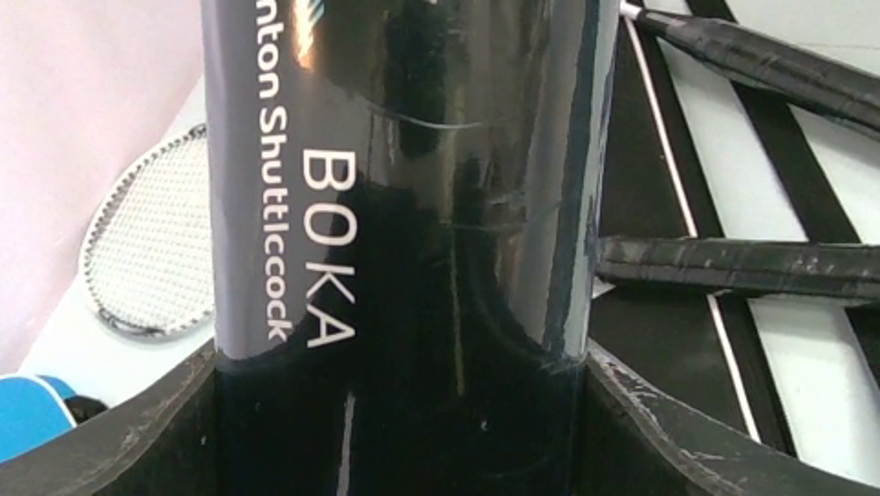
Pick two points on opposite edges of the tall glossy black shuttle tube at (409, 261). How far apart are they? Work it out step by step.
True size ≈ 5.7 cm
Edges: (214, 261), (591, 261)
Size in pixels = 591 - 214 = 377 px
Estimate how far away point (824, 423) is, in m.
0.291
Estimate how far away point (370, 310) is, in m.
0.096
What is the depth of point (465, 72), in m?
0.088
